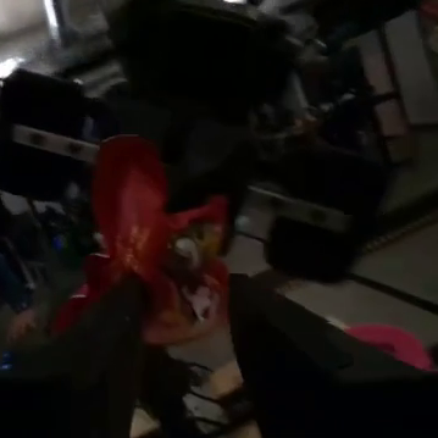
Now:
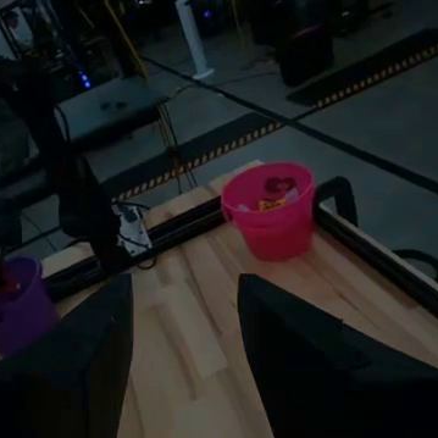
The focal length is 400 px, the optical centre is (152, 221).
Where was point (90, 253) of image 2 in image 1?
[153, 424]
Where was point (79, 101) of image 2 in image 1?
hidden
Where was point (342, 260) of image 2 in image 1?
out of view
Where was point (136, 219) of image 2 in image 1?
[201, 384]
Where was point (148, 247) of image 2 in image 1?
[221, 420]
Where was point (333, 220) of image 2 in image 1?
out of view
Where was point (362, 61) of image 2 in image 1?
[398, 209]
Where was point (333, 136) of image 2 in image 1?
[384, 282]
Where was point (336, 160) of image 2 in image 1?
[393, 309]
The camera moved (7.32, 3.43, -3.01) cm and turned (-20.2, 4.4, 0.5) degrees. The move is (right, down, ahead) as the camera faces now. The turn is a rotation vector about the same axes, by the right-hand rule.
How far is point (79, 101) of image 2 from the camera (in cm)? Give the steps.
Same point in image 1: hidden, so can't triangulate
Depth ≈ 152.8 cm
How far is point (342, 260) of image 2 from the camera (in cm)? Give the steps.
Same point in image 1: out of view, so can't triangulate
Depth ≈ 61.1 cm
